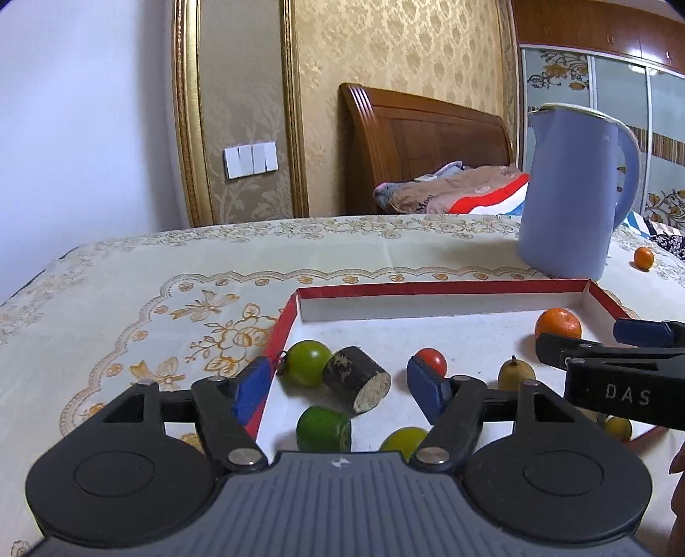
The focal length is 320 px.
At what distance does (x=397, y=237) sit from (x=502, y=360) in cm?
29.5

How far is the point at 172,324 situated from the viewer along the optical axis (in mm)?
306

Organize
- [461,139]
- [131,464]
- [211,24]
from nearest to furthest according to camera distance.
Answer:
[131,464] < [211,24] < [461,139]

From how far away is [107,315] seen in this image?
12.60 inches

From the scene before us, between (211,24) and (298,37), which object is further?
(298,37)

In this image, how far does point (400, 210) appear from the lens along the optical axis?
3.497 feet

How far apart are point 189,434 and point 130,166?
32.93 inches

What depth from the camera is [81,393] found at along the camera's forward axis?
206mm

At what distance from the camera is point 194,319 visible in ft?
1.024

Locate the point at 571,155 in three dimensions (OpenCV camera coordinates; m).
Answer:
(0.296, -0.165, 0.304)

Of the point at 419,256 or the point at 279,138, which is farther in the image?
the point at 279,138

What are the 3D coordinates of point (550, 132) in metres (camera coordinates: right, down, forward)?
(0.276, -0.199, 0.315)

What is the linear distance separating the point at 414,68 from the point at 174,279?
156.0 centimetres

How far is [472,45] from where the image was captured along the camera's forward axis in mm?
1656

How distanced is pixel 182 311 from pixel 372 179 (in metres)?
0.965

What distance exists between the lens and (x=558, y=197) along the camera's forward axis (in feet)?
1.105

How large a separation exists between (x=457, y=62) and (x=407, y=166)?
41.84 inches

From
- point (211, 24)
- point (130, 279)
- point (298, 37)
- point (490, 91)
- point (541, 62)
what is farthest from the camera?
point (541, 62)

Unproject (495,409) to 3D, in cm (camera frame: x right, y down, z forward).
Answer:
(4.9, 3.9, 8.6)

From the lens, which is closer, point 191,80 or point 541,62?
point 191,80

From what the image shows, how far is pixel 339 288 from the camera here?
0.285 m

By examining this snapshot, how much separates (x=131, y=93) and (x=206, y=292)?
0.733 meters

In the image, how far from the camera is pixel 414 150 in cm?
132.2
